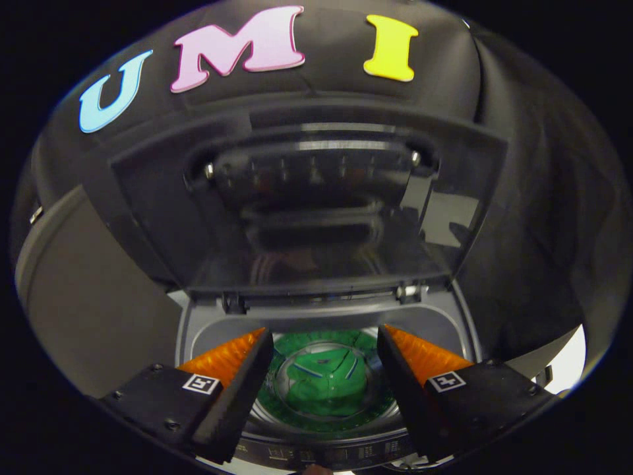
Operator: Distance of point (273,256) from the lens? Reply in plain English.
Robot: The camera sees point (273,256) at a depth of 0.214 metres.
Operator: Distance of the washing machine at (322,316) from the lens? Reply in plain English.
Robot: The camera sees the washing machine at (322,316) at a depth of 0.254 metres.
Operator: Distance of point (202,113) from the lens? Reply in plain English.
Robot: The camera sees point (202,113) at a depth of 0.413 metres.
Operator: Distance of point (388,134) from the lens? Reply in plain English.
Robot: The camera sees point (388,134) at a depth of 0.133 metres.
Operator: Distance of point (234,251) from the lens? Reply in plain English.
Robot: The camera sees point (234,251) at a depth of 0.208 metres.
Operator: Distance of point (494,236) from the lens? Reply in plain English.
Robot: The camera sees point (494,236) at a depth of 0.548 metres.
